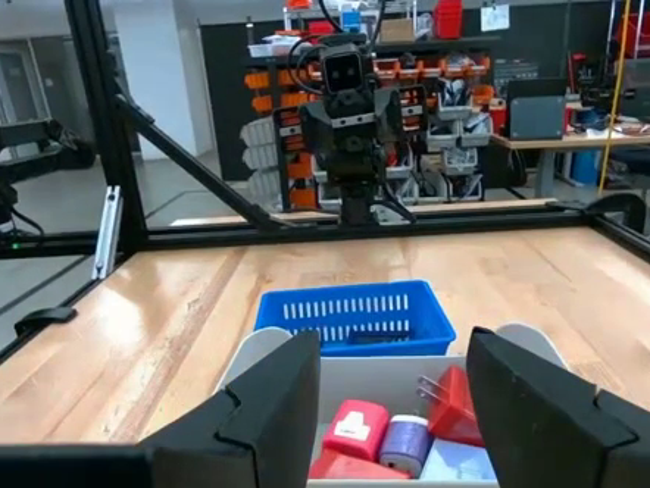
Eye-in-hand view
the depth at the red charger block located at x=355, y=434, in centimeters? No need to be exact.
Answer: approximately 29 cm
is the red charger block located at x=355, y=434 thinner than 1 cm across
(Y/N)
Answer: N
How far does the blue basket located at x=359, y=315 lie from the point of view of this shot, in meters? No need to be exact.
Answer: approximately 0.44 m
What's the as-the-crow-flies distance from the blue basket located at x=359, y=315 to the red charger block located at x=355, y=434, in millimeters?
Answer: approximately 159 mm
